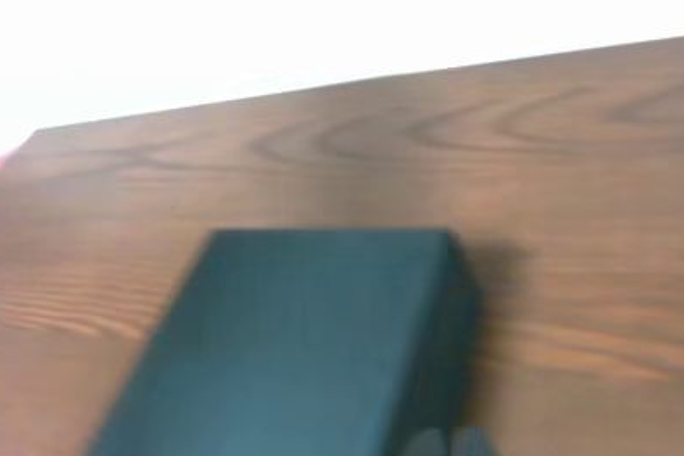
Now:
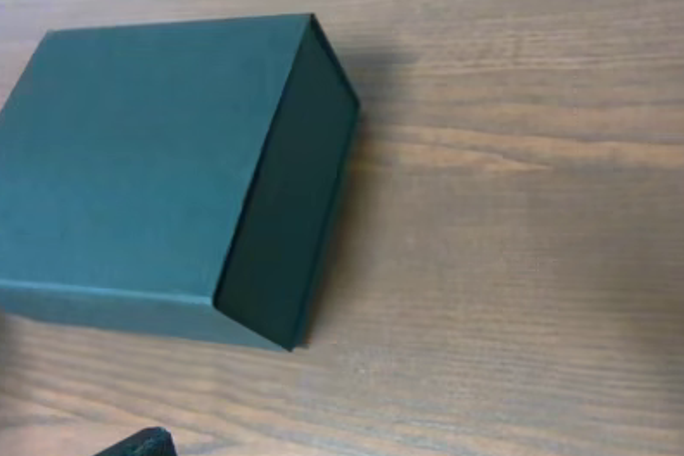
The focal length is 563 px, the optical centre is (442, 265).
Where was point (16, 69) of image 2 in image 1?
[172, 245]
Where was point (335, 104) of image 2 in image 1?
[463, 305]
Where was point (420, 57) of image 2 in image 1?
[539, 254]
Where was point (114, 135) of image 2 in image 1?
[267, 337]
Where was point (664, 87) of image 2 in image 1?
out of view
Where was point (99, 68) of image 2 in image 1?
[256, 269]
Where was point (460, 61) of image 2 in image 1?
[578, 260]
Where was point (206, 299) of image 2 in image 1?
out of view
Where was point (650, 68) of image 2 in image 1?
out of view
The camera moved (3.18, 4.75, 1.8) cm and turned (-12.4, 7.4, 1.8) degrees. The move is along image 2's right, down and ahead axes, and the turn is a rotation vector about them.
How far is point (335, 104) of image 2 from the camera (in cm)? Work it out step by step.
Same point in image 1: (463, 305)
Lens distortion: small
Corrected for the turn = (463, 305) rotated by (12.4, -7.4, -1.8) degrees = (389, 183)
Shift in y = 183 - 104 = 79 px
Pixels from centre = 183 - 265 = -82 px
Depth = (focal length × move down - pixels from centre × move ahead) / shift = (563 × 4.75 - (-82) × 1.8) / 79 = (2674.25 - (-147.6)) / 79 = 2821.85 / 79 = 35.7 cm
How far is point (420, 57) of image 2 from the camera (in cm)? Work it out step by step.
Same point in image 1: (539, 254)
Lens distortion: small
Corrected for the turn = (539, 254) rotated by (12.4, -7.4, -1.8) degrees = (464, 129)
Shift in y = 129 - 57 = 72 px
Pixels from centre = 129 - 265 = -136 px
Depth = (focal length × move down - pixels from centre × move ahead) / shift = (563 × 4.75 - (-136) × 1.8) / 72 = (2674.25 - (-244.8)) / 72 = 2919.05 / 72 = 40.5 cm
